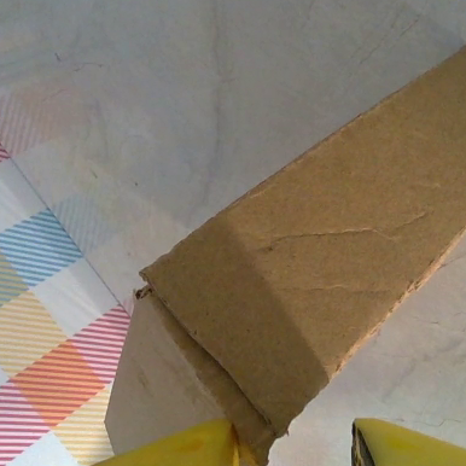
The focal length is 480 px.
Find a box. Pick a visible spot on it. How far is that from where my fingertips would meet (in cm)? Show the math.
Where the fingertips would meet: at (295, 442), depth ≈ 9.3 cm
Box: at (354, 250), depth ≈ 11.1 cm
Forward = object depth − fingertip depth = 11.1 − 9.3 = 1.8 cm
Right of the fingertips ≈ 1.4 cm
Down from the fingertips ≈ -3.8 cm
Distance = √(forward² + right² + down²) = √(1.8² + 1.4² + (-3.8)²) = 4.4 cm
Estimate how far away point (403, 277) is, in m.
0.112
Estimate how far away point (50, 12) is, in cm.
34.3
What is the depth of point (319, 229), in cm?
11.0
